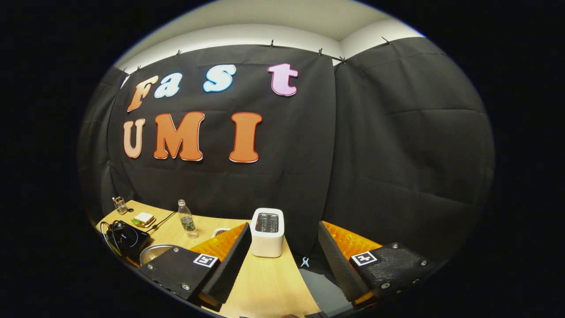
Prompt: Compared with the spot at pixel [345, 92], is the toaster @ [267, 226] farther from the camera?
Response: No

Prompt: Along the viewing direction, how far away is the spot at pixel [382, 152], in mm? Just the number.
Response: 553

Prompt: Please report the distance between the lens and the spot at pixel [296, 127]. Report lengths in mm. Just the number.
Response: 788

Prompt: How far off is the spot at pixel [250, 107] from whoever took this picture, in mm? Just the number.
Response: 725

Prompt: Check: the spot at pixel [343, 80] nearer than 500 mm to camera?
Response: No

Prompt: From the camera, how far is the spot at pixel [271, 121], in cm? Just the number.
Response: 75.7

